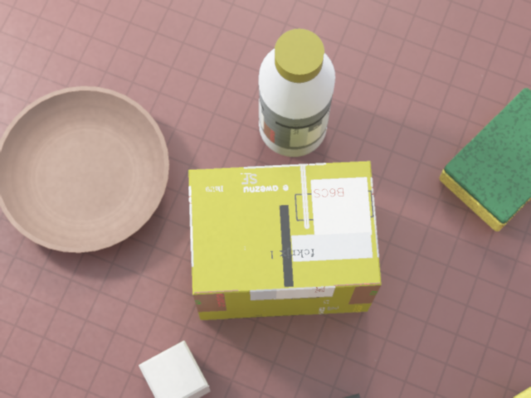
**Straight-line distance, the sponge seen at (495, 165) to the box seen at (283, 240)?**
7 in.

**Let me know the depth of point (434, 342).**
27 in.

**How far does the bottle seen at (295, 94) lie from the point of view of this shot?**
25 in.

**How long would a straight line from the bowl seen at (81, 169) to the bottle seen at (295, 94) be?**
7 in.

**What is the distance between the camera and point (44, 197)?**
28 in.

